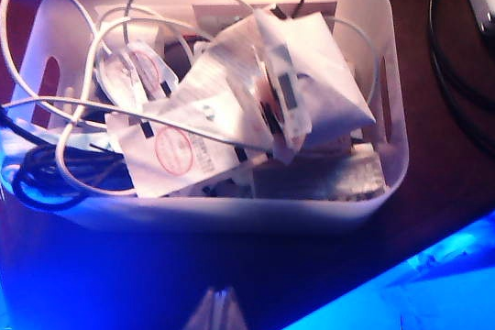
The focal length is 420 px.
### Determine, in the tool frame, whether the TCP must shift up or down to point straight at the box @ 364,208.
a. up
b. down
b.

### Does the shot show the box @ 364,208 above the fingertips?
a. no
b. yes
b.

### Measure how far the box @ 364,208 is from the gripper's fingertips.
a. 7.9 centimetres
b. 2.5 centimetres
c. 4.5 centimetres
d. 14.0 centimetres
d.

